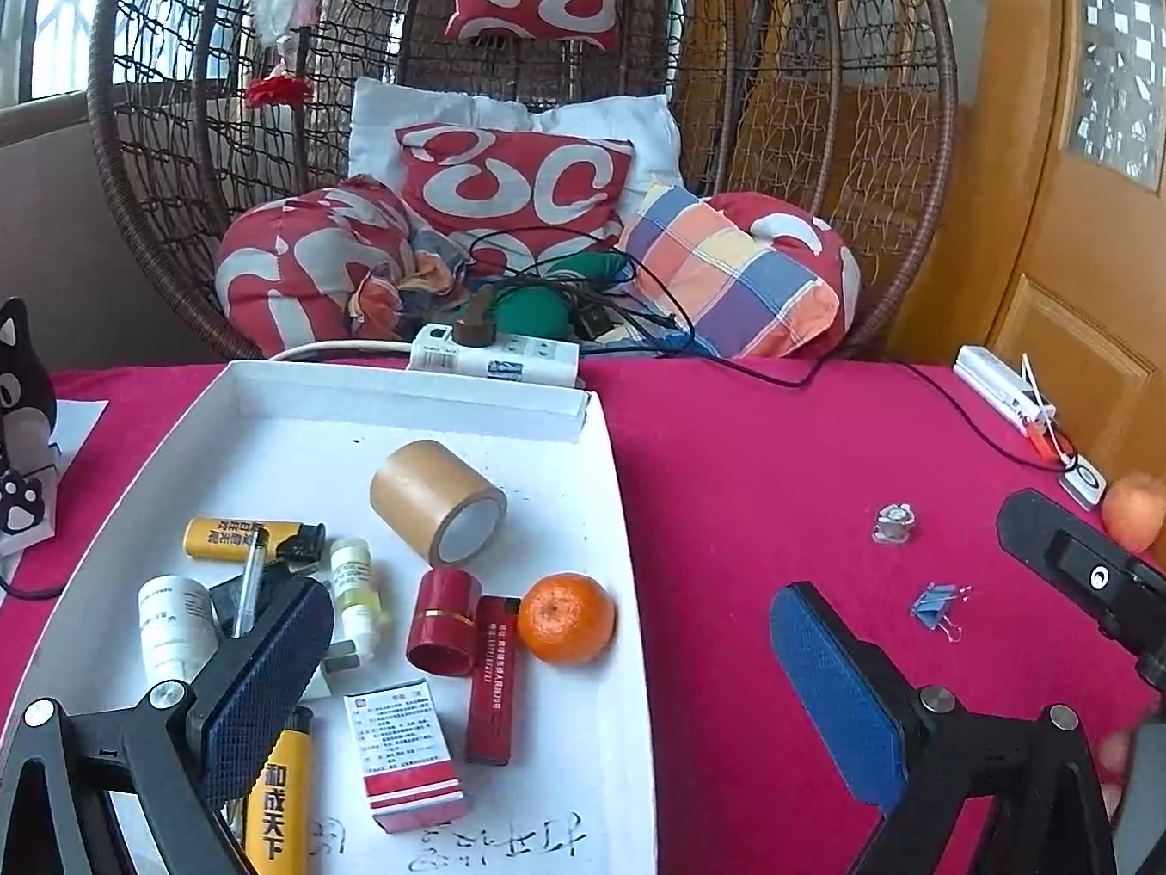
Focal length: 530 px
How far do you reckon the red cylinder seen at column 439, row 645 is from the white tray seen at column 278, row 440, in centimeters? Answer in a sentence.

The real-world distance between the red cylinder seen at column 439, row 645 and the white tray seen at column 278, row 440 is approximately 19.7 cm.

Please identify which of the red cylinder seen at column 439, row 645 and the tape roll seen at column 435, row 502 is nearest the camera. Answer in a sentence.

In this photo, of the red cylinder seen at column 439, row 645 and the tape roll seen at column 435, row 502, the one closer to the camera is the red cylinder.

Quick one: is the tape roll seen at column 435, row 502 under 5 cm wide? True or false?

False

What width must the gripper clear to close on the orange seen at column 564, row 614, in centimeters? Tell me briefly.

The orange seen at column 564, row 614 measures 4.0 cm across.

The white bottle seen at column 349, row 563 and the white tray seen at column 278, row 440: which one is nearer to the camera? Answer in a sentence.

Comparing how far the white bottle seen at column 349, row 563 and the white tray seen at column 278, row 440 are from the camera, the nearer is the white bottle.

